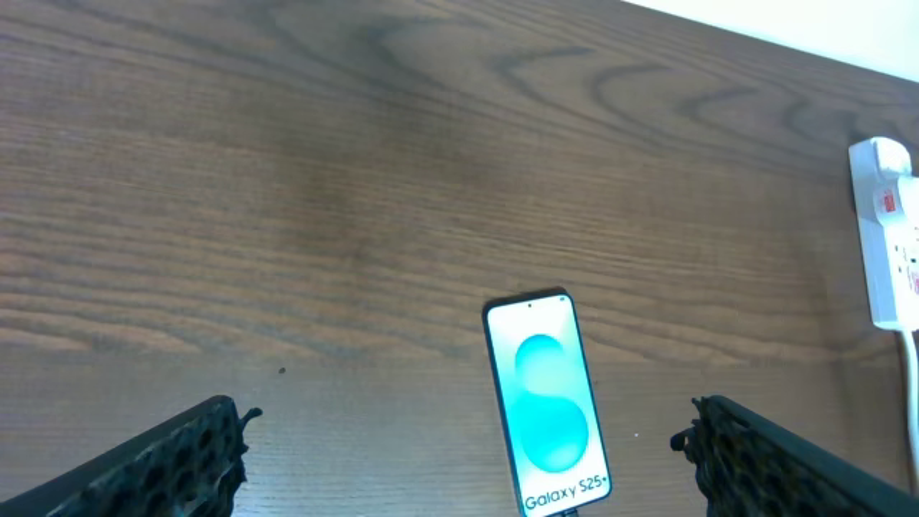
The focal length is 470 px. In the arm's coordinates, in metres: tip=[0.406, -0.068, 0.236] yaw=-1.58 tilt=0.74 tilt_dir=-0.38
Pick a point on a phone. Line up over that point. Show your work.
Phone: at (560, 468)
Going straight down, the gripper lands at: (351, 382)
Error right in the picture: about 0.154 m
Error up in the picture: about -0.062 m
Picture right, in the arm's axes = (cos(yaw), sin(yaw)) = (cos(-1.58), sin(-1.58)) = (-0.009, -1.000)
Picture up, in the arm's axes = (-sin(yaw), cos(yaw)) = (1.000, -0.009)
Move = error right * picture right + error up * picture up = 0.154 * (-0.009, -1.000) + (-0.062) * (1.000, -0.009) = (-0.063, -0.153) m
Goal = tip + move = (0.406, -0.068) + (-0.063, -0.153) = (0.343, -0.221) m
Length of the move = sqrt((-0.063)^2 + (-0.153)^2) = 0.165 m
Lined up before moving (within 0.02 m)? 0.165 >= 0.02, so no
